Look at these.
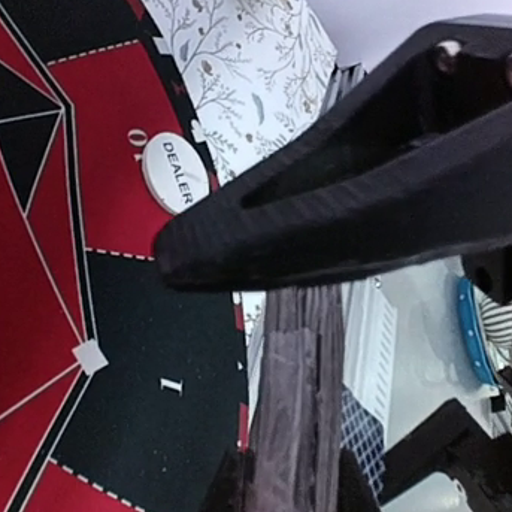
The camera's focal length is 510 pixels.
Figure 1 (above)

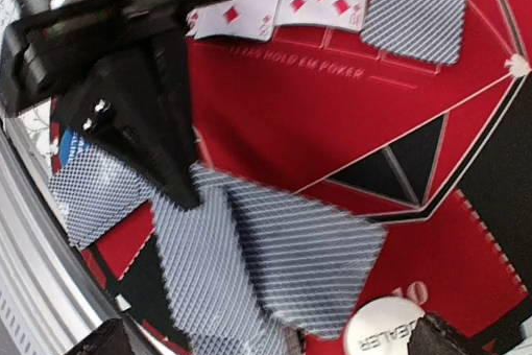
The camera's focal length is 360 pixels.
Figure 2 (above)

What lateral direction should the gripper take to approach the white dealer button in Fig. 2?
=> Right.
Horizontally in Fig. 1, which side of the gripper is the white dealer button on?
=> Left.
